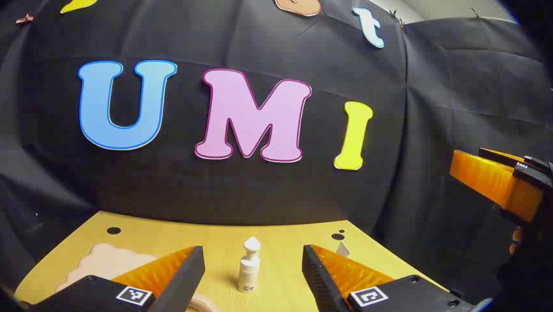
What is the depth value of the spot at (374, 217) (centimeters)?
about 95.7 cm
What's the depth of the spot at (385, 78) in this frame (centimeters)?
about 80.7 cm
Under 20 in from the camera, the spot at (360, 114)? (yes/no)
no
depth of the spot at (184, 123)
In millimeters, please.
about 586 mm
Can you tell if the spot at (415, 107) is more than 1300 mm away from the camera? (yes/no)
no
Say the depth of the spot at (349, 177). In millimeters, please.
about 845 mm
